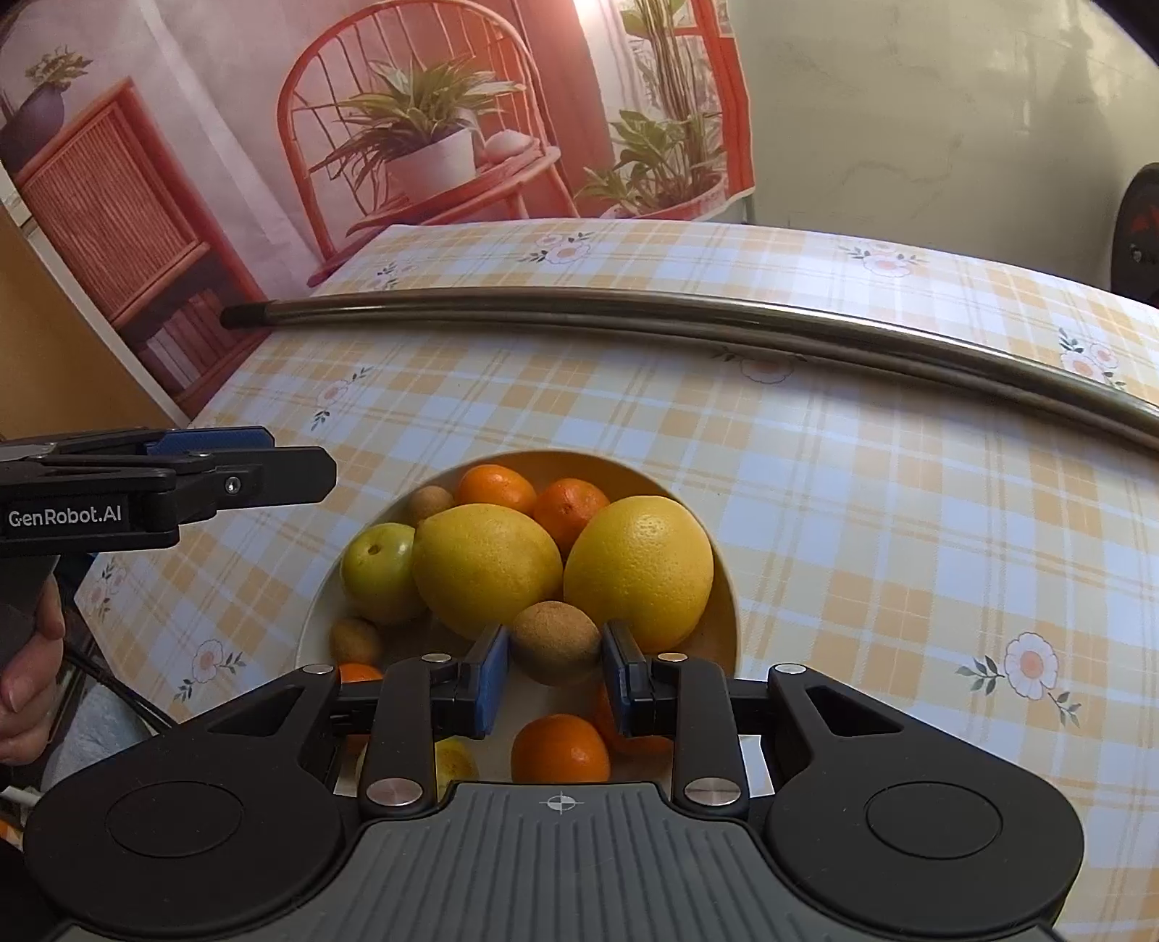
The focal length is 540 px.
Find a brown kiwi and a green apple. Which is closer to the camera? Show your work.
Brown kiwi: pixel (556, 640), depth ≈ 13.4 cm
Green apple: pixel (377, 569), depth ≈ 22.7 cm
Compare the depths: 13.4 < 22.7
Closer: brown kiwi
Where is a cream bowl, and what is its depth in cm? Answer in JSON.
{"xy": [724, 581], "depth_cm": 19.7}
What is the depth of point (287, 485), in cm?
16.2
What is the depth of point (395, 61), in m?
0.542
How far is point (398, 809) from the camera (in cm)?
5.4
